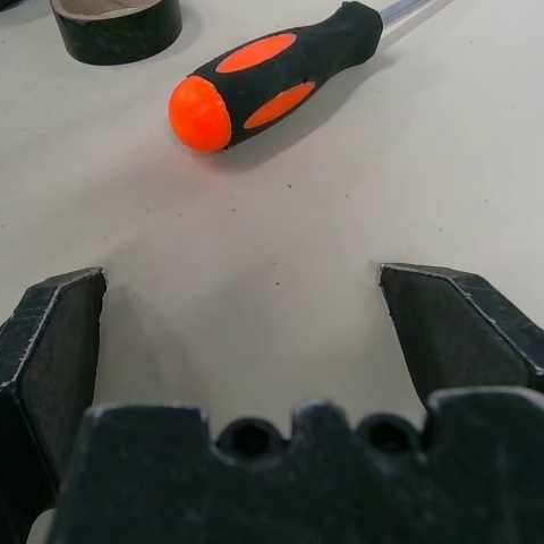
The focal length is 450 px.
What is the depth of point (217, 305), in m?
0.105
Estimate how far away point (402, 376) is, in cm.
9.3
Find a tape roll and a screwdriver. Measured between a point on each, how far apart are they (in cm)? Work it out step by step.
Tape roll: pixel (107, 33), depth ≈ 16.2 cm
Screwdriver: pixel (253, 85), depth ≈ 12.2 cm
Difference across the image ≈ 6.1 cm
Depth difference = 16.2 - 12.2 = 4.0 cm
Total distance = √(difference across the image² + depth difference²) = √(6.1² + 4.0²) = 7.3 cm
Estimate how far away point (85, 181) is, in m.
0.131
